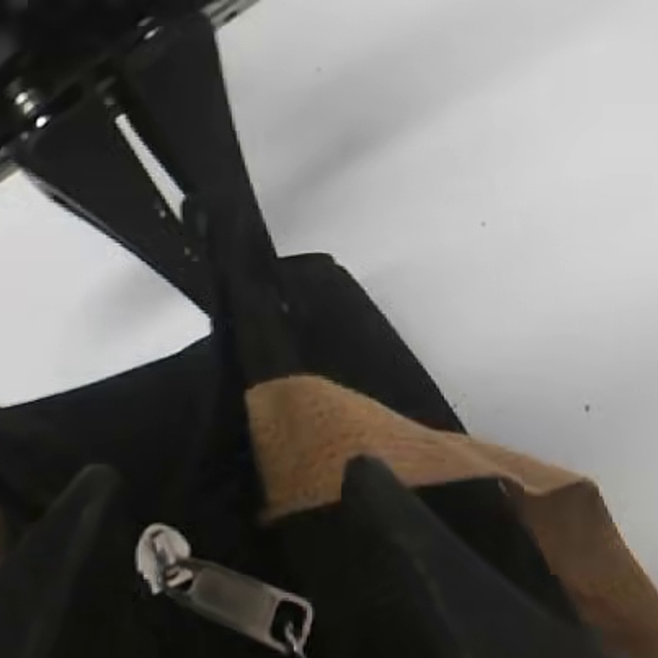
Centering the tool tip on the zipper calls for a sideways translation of 0.2 in to the right.
